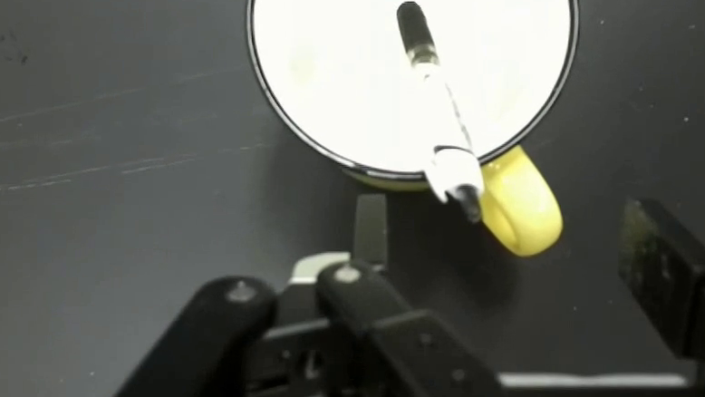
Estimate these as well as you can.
Looking at this photo, is the spot at (106, 221) or the spot at (332, 38) farther from where the picture was taken?
(A) the spot at (332, 38)
(B) the spot at (106, 221)
B
how far apart the spot at (43, 343) and the spot at (326, 141)
(A) 7.5 centimeters
(B) 16.2 centimeters
B
Taking depth into account, what's the distance between the spot at (528, 16) and the spot at (627, 231)?
(A) 6.7 centimeters
(B) 14.6 centimeters
A
